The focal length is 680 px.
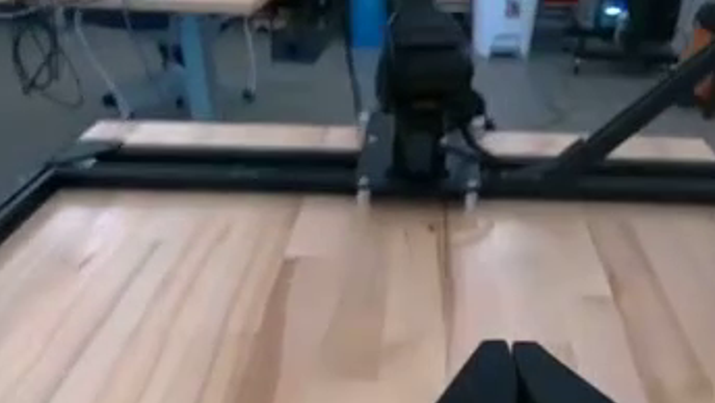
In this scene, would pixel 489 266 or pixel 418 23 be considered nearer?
pixel 489 266

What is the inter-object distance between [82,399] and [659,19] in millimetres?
3850

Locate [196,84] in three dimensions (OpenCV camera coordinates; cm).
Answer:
(-50.2, -36.8, 227.6)

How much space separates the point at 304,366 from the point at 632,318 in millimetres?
254

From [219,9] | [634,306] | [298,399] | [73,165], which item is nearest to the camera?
[298,399]

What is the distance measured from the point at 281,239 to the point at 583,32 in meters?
3.601

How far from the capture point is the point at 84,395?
45.3cm

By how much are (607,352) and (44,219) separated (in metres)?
0.518

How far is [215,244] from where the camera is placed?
24.32 inches

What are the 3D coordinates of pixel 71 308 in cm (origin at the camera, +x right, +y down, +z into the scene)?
(-21.4, 8.3, 53.8)

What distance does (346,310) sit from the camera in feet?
1.721

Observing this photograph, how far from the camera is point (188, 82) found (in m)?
2.282

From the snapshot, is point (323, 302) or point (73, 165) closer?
point (323, 302)

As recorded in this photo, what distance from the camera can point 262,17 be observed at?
199.1cm

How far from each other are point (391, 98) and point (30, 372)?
37.9 centimetres

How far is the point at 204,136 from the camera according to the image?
2.758 ft

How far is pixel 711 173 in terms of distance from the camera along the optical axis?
683 mm

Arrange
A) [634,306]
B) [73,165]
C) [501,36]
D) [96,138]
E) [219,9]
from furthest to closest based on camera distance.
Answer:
1. [501,36]
2. [219,9]
3. [96,138]
4. [73,165]
5. [634,306]

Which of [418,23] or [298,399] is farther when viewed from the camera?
[418,23]

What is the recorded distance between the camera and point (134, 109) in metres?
3.030

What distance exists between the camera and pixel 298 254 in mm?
599

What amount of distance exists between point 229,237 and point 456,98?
25.0 cm

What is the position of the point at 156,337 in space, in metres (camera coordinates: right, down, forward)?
(-0.143, 0.099, 0.503)
